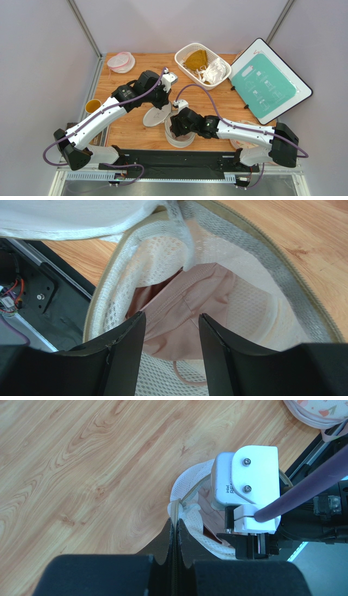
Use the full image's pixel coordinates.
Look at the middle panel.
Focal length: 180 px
Query: Could you estimate how far the pale pink bra at [192, 304] is from the camera?
A. 147 mm
B. 212 mm
Result: B. 212 mm
Query: Based on this photo, what's the distance between the pale pink bra at [192, 304] and point [195, 335]?
A. 79 mm
B. 43 mm
Result: B. 43 mm
Query: Which is the more faraway one, point [19, 247] or point [223, 298]?
A. point [223, 298]
B. point [19, 247]
Result: B. point [19, 247]
Query: Checking: how far is point [306, 250] from my camera right now?
A. 201 mm
B. 339 mm
Result: A. 201 mm
